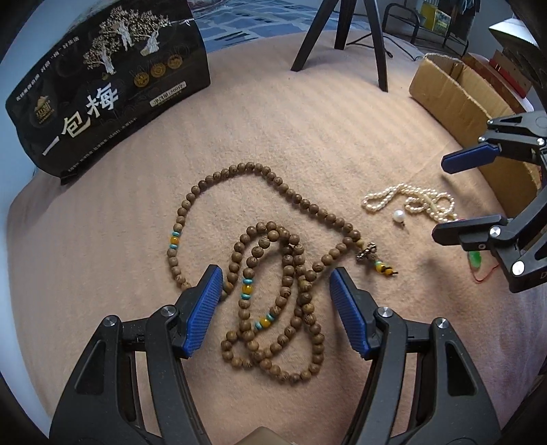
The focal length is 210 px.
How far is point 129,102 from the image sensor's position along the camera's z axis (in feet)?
0.527

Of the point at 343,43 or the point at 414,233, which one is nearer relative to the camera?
the point at 414,233

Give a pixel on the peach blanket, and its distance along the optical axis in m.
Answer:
(103, 257), 0.130 m

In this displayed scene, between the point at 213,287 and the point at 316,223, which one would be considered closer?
the point at 213,287

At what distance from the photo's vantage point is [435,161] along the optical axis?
155mm

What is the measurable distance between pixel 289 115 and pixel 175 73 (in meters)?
0.138

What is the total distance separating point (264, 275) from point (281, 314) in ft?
0.084

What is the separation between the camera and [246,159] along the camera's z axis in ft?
0.527

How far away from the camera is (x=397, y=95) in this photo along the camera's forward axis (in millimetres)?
201

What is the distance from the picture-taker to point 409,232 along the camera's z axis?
130 millimetres

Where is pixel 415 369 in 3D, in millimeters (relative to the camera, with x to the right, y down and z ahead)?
(95, 103, 89)

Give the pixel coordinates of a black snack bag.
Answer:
(103, 86)

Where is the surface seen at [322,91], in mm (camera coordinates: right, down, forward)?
(53, -137, 199)

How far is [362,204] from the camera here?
140 mm

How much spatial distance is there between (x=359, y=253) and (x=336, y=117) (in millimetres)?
130

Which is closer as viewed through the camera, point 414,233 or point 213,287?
point 213,287

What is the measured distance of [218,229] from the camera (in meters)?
0.138

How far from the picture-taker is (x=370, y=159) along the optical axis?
0.514ft

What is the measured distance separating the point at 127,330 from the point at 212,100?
0.727ft

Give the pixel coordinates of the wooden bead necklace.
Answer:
(274, 274)
